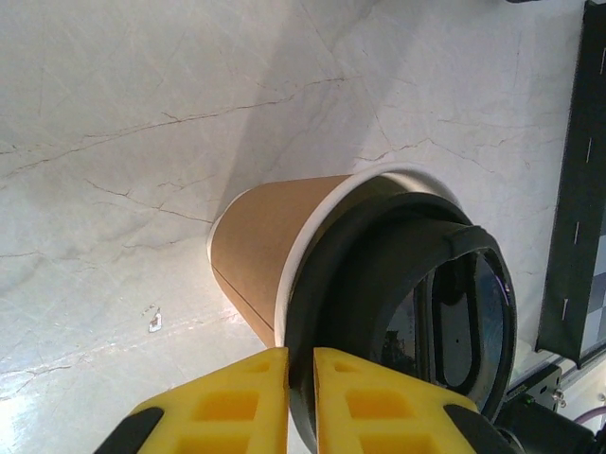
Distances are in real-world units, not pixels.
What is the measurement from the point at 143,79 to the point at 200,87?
0.024 metres

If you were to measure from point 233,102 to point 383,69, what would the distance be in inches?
3.99

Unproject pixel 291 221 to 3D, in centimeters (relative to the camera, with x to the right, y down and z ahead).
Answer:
(-0.2, -0.2, 11.5)

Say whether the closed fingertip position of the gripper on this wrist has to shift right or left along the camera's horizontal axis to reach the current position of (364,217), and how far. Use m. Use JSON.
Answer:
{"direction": "right", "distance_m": 0.017}

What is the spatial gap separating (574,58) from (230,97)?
35.9 centimetres

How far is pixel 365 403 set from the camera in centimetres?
7.0

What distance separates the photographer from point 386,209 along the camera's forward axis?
10.3cm

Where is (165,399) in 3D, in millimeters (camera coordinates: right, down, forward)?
(-24, 31, 66)

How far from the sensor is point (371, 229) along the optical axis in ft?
0.337

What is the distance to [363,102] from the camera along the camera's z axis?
21.8 cm

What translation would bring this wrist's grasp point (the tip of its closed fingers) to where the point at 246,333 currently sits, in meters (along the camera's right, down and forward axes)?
(-0.028, 0.021, 0.106)

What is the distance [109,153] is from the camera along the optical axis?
0.150 metres

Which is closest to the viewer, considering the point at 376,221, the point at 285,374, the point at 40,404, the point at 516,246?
the point at 285,374

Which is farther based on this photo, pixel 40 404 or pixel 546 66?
pixel 546 66

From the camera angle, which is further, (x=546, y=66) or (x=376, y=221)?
(x=546, y=66)

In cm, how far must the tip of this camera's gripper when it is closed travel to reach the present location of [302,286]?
2.1

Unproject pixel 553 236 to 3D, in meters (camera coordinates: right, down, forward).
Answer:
(0.266, 0.009, 0.382)

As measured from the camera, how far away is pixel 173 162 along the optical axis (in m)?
0.165

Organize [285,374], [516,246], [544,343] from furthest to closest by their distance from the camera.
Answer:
1. [544,343]
2. [516,246]
3. [285,374]

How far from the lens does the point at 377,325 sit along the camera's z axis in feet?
0.286

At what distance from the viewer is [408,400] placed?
0.066m

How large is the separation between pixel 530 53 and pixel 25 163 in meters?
0.364

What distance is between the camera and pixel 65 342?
0.499 feet

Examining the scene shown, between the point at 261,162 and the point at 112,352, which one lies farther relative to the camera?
the point at 261,162

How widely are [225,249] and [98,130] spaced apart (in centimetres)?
6.9

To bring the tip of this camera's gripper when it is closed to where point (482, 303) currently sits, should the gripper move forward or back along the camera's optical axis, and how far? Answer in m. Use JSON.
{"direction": "forward", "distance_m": 0.027}

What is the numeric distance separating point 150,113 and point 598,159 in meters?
0.393
